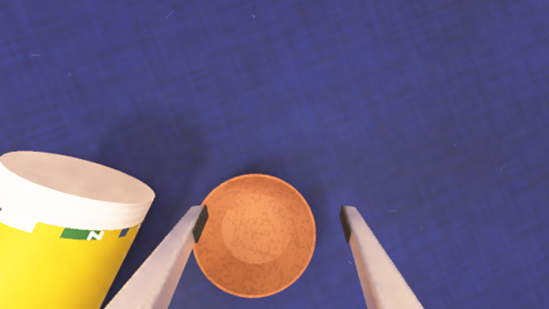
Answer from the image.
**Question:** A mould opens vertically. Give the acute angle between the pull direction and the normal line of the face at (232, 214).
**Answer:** Around 1°.

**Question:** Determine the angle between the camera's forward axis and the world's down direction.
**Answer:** Around 3°.

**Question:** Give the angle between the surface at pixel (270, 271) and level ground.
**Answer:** Around 49°.

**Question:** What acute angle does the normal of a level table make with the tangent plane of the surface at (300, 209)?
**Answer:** Around 39°.

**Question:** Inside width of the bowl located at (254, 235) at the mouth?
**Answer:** Around 3 in.

